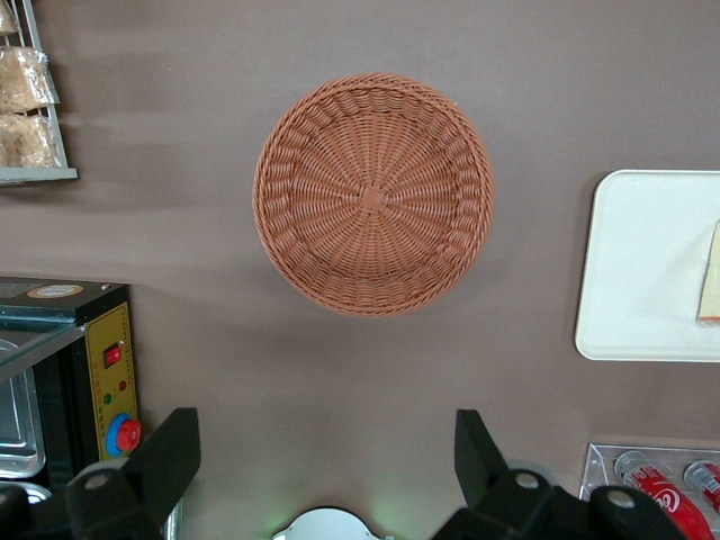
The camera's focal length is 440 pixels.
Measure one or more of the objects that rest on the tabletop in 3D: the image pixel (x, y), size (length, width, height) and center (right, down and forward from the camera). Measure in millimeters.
brown wicker basket: [374, 194], [284, 282, 59], [17, -88, 559] mm

